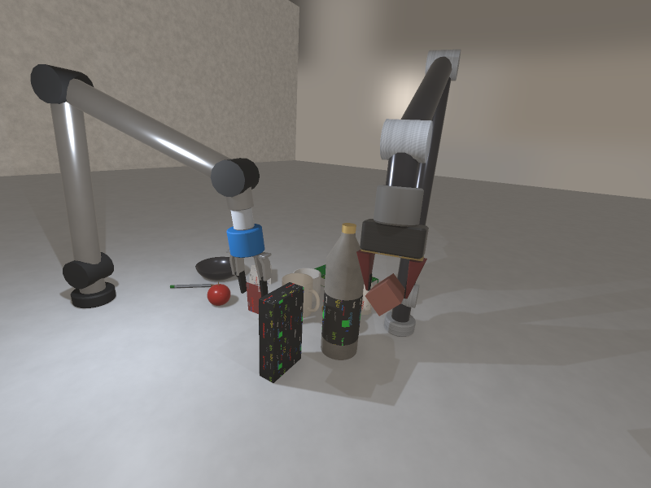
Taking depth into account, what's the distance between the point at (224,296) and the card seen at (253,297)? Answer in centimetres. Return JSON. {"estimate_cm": 13.0}
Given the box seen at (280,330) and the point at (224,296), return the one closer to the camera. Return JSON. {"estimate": "box seen at (280,330)"}
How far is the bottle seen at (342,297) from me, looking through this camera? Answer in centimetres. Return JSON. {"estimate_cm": 68.4}
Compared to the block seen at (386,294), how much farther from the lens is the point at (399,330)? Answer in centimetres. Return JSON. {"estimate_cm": 31.4}
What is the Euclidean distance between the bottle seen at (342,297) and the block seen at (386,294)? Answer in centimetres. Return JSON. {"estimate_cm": 18.3}
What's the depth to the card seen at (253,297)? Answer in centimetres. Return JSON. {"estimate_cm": 82.8}
